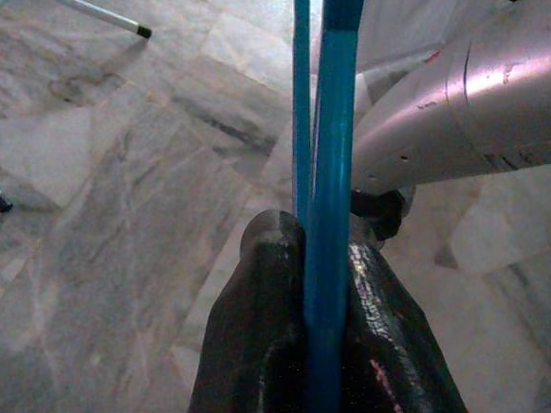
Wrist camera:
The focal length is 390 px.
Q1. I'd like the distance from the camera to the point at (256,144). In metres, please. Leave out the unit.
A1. 0.851

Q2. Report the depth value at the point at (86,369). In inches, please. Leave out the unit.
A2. 25.7

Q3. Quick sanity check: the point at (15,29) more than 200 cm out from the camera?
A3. no

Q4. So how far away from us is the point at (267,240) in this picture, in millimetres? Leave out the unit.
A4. 69

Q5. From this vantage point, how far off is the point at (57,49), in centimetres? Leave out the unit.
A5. 89.1

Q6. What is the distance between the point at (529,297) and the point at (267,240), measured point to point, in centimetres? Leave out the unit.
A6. 95.0

